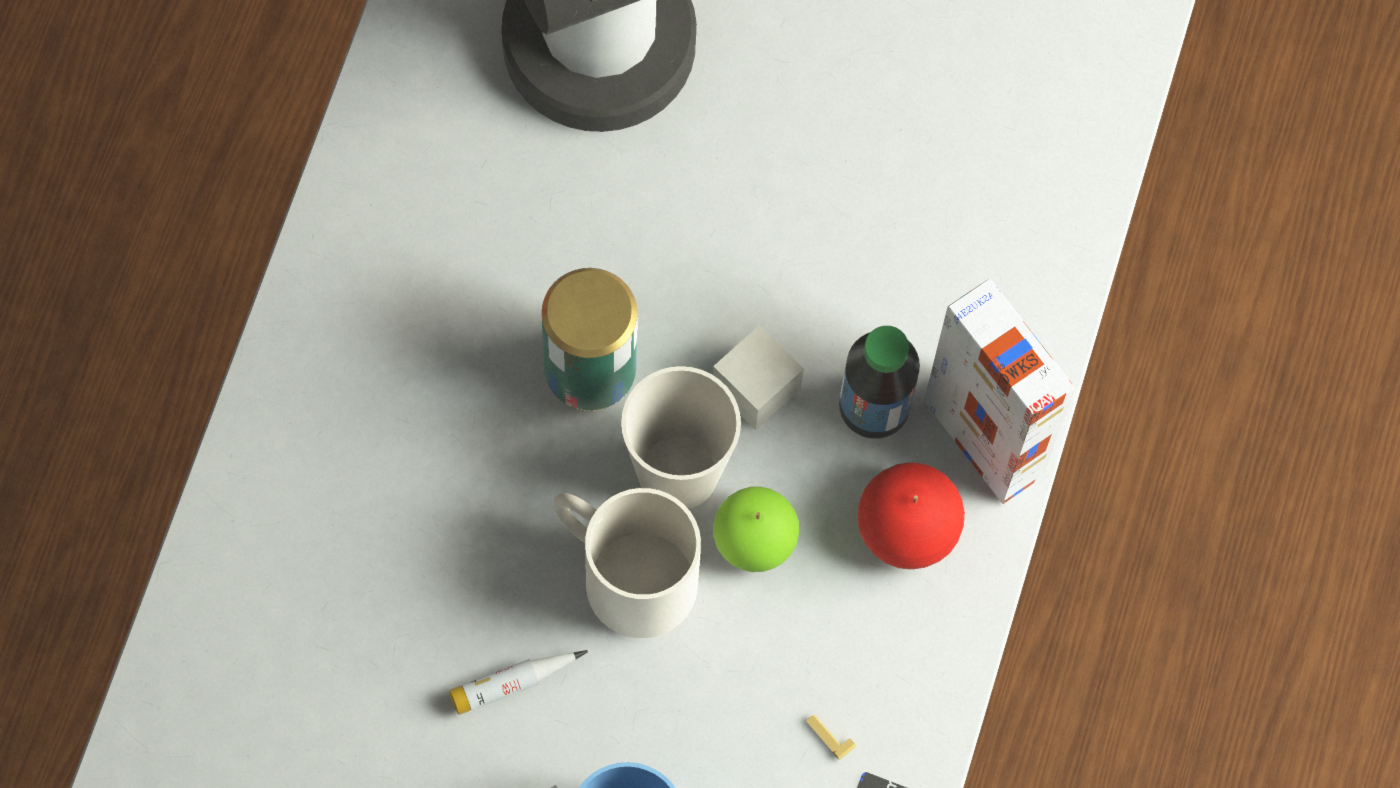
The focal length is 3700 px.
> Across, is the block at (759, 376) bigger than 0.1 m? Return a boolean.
False
